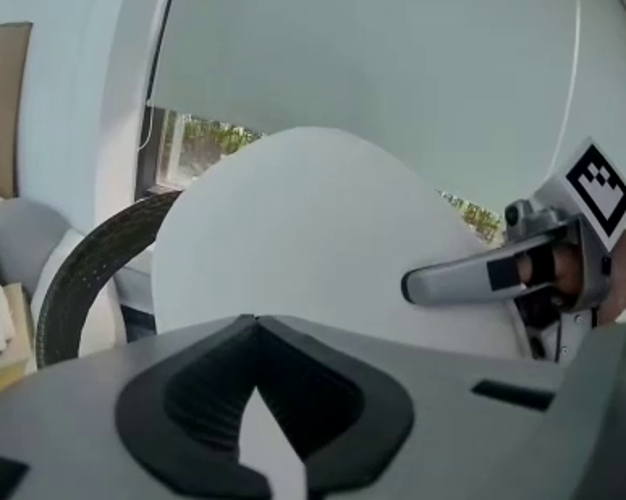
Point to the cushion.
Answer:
(306,261)

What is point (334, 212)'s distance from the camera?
196 millimetres

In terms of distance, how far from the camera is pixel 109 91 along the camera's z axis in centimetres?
40.8

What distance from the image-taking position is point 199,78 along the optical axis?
1.949 feet

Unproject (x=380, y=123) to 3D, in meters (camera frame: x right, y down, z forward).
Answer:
(0.245, -0.413, 0.761)

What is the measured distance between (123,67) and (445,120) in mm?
1080

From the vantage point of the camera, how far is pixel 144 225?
1.168 feet

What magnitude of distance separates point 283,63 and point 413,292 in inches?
29.93

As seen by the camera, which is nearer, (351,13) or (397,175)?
(397,175)

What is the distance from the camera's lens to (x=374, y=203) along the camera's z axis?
7.85 inches

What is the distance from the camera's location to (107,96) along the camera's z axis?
411 mm

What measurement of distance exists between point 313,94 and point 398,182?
64.7cm

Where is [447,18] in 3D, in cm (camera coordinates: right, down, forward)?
(53.6, -77.1, 60.9)

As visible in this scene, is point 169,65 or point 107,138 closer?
point 107,138

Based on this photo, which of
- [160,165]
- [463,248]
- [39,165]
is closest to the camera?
[463,248]

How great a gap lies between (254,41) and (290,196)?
72.0cm

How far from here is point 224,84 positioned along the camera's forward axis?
2.035 feet

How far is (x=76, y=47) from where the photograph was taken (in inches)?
12.04
